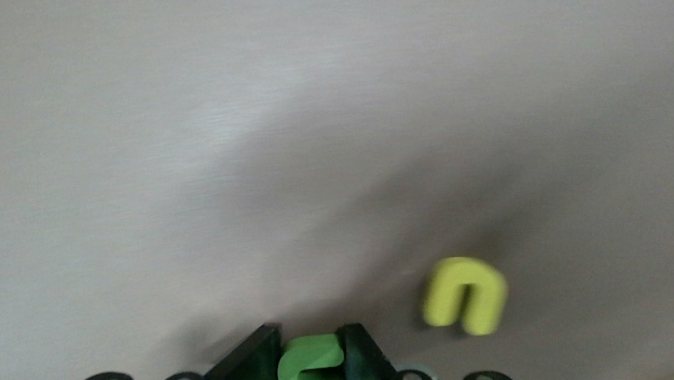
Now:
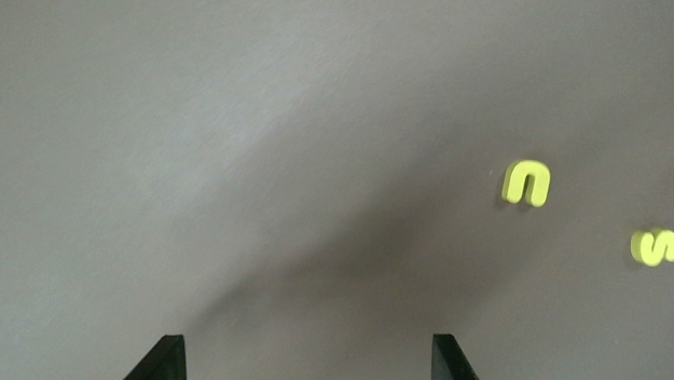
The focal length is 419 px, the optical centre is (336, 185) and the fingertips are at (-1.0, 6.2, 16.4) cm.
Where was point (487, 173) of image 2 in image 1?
[401, 274]
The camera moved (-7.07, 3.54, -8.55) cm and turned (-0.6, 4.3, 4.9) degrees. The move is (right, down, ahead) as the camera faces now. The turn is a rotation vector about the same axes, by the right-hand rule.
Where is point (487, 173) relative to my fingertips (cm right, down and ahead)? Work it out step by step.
In image 1: (401, 274)
Lens distortion: small
With the camera's turn undone = (401, 274) rotated by (0.6, -4.3, -4.9) degrees = (376, 264)
Shift in x = 376 − 487 = -111 px
Pixels from centre = 376 − 336 = 40 px
Depth = (focal length × move right − pixels from centre × move ahead) / shift = (419 × (-7.07) − 40 × (-8.55)) / (-111) = (-2962.33 − (-342)) / (-111) = -2620.33 / (-111) = 23.6 cm
Right of the camera = (x − centre x) × depth / focal length = (487 − 336) × 23.6 / 419 = 8.5 cm
Down from the camera = (y − centre y) × depth / focal length = (173 − 185) × 23.6 / 419 = -0.7 cm
Offset = (right, down, depth) − fingertips = (8.5, -0.7, 23.6) − (-1.0, 6.2, 16.4) = (9.5, -6.9, 7.2) cm
Between the fingers? no
